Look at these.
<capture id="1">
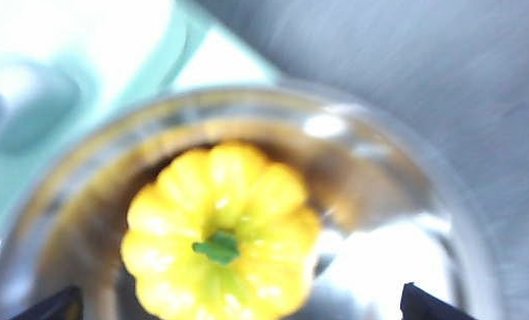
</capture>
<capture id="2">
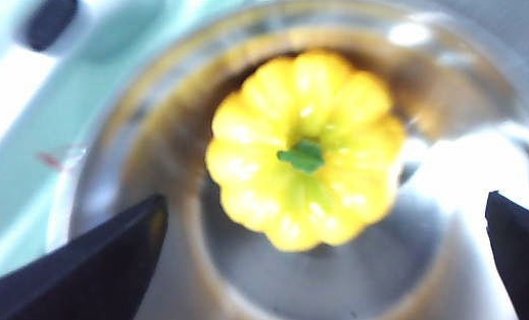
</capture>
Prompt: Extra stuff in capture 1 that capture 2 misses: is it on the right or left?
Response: right

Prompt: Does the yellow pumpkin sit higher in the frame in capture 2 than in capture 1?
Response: yes

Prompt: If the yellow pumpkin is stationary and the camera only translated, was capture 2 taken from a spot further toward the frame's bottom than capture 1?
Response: yes

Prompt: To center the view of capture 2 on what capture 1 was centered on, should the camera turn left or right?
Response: right

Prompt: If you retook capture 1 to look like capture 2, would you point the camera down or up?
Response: down

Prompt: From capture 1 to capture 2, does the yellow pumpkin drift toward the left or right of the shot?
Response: right

